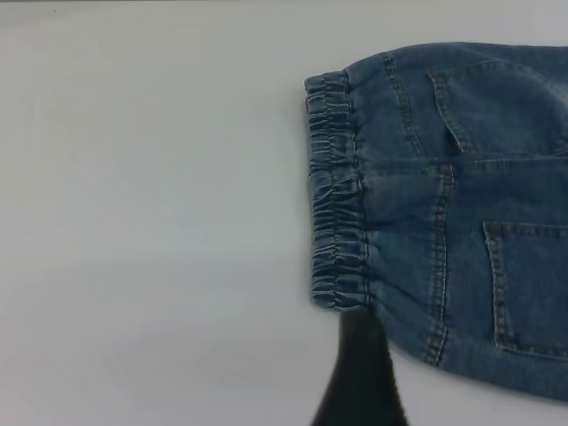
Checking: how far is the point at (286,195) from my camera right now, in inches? 21.6 in, roughly.
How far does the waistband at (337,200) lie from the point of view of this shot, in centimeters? It's 52.1 cm away.
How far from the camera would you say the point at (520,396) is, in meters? Estimated at 0.443 m.
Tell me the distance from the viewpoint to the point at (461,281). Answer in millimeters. It's 485 mm away.
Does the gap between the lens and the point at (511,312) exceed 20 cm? Yes.
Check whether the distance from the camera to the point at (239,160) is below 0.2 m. No.
